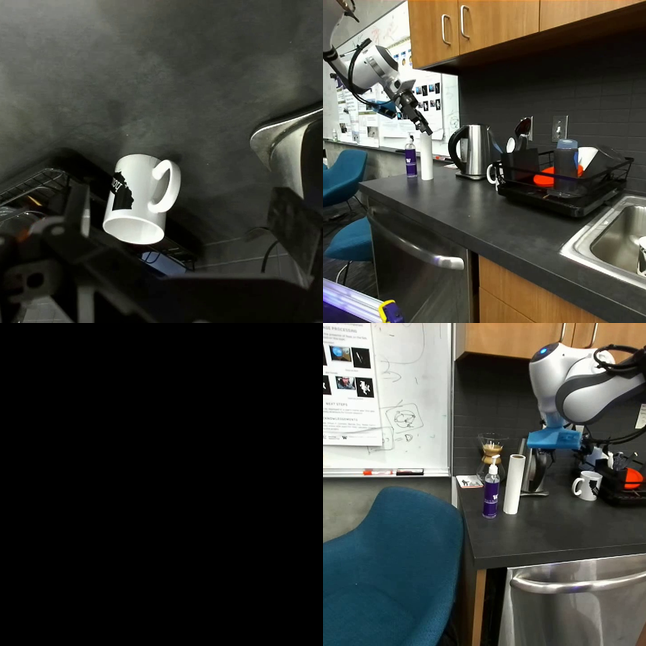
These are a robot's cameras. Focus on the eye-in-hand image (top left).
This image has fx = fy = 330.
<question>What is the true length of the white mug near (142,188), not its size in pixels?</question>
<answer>Approx. 5.2 inches</answer>
